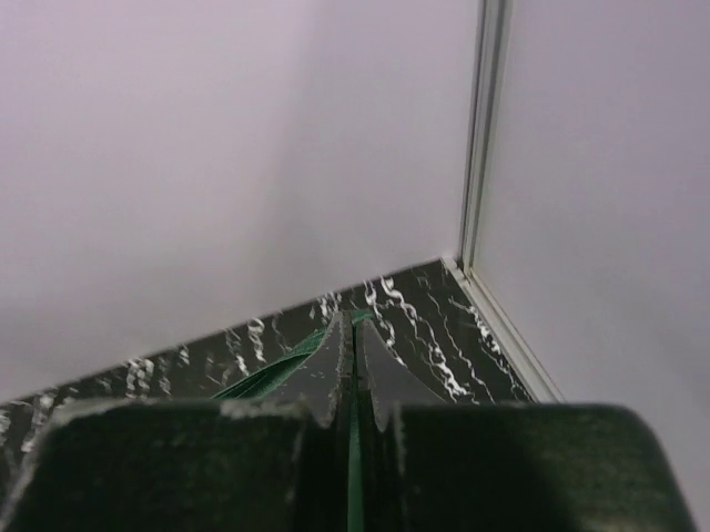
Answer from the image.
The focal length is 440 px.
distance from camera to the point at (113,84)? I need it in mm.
452 millimetres, roughly.
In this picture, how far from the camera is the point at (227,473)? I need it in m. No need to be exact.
Its depth is about 0.04 metres.
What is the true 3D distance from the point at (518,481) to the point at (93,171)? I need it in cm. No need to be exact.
Roughly 60 centimetres.
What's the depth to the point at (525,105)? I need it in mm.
Looks like 526 millimetres.
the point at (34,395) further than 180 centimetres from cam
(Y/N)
N
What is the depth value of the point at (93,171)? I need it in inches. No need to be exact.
Its depth is about 20 inches.
